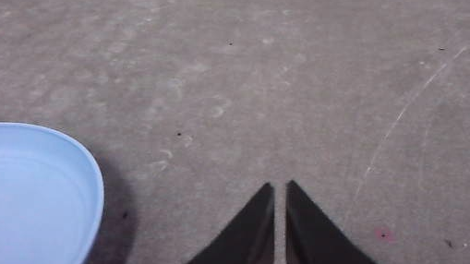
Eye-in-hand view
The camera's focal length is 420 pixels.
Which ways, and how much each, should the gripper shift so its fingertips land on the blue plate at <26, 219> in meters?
left 0.157, down 0.093, forward 0.111

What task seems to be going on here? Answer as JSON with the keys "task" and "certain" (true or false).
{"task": "The gripper is over a surface near a round dish, perhaps about to pick something up or put something down, but it isn't clear which.", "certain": false}

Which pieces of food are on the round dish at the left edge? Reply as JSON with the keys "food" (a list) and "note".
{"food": [], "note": "No food can be seen on the dish; the part in view is empty."}

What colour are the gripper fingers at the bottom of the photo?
Dark grey or black

